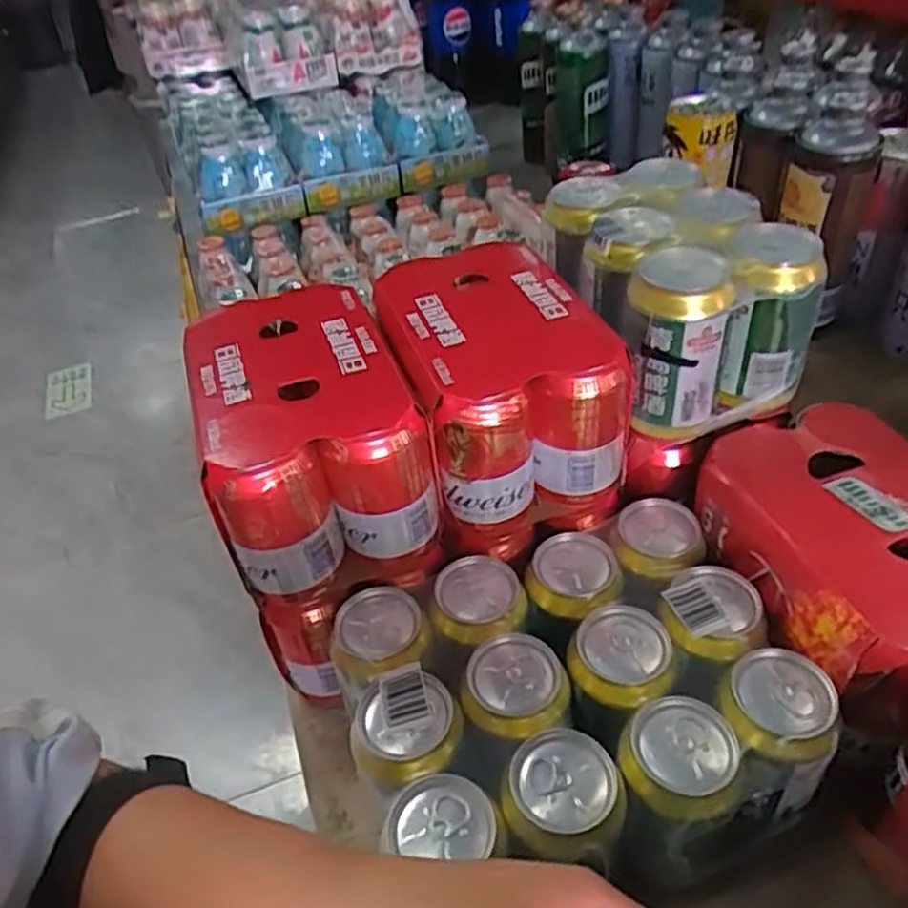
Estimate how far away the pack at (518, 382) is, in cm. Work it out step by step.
Opposite edges: (420, 257), (517, 561)
Physical size ≈ 23.2 cm
Apparent size = √((517 - 420)² + (561 - 257)²) = 319 px
Focal length ≈ 740 px
Depth = focal length · physical size / apparent size = 740 · 23.2 / 319 = 53.8 cm
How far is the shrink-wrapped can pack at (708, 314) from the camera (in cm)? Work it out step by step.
Opposite edges: (699, 187), (699, 437)
Physical size ≈ 17.8 cm
Apparent size = 437 - 187 = 250 px
Depth = focal length · physical size / apparent size = 740 · 17.8 / 250 = 52.7 cm
